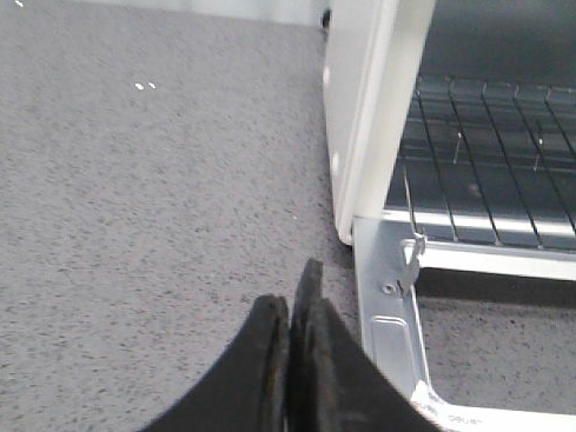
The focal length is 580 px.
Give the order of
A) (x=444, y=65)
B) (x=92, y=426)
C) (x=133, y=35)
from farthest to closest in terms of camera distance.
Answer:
(x=133, y=35) > (x=444, y=65) > (x=92, y=426)

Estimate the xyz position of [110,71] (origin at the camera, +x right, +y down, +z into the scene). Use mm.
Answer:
(-169, -138, 552)

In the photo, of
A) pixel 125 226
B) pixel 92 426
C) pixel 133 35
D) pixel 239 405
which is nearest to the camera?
pixel 239 405

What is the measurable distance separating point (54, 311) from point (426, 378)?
0.21 m

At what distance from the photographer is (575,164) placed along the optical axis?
1.480 feet

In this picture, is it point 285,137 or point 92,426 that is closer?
point 92,426

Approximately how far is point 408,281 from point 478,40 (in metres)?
0.26

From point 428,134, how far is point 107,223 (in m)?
0.25

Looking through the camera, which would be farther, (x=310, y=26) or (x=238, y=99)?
(x=310, y=26)

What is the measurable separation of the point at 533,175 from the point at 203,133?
0.26 meters

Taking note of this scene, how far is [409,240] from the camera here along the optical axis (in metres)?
0.34

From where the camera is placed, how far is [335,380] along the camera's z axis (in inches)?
3.34

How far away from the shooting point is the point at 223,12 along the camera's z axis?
67.0 centimetres

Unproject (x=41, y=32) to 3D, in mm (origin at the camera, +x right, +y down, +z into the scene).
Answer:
(-252, -188, 598)

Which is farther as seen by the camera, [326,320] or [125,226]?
[125,226]

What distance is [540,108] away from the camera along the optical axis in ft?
1.64

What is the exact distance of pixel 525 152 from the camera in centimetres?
45.3

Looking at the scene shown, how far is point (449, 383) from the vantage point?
1.046ft

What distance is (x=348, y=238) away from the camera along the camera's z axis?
36.2 cm

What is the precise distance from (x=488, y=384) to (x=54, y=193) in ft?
1.01

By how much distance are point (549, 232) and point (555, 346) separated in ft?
0.23

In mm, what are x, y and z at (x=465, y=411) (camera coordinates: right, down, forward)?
(82, 91, 269)

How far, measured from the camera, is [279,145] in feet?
1.59
